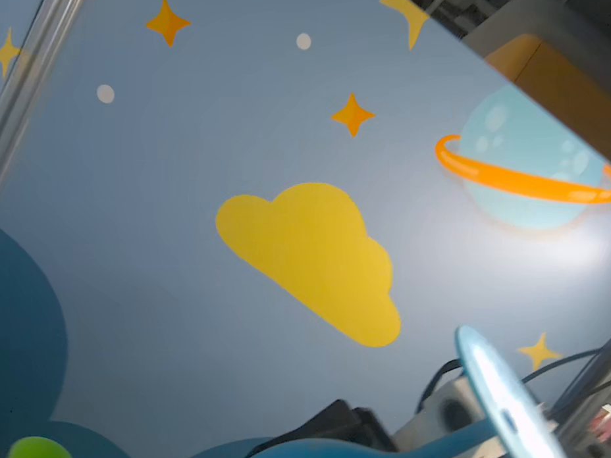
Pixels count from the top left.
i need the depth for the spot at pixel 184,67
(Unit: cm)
68.7 cm.
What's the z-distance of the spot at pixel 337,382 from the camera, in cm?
75.4 cm.
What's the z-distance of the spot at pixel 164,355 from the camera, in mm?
717 mm.
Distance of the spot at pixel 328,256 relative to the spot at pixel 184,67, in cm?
34.8 cm.
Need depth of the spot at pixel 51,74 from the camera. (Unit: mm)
663 mm.
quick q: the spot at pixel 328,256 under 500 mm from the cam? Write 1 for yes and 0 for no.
0
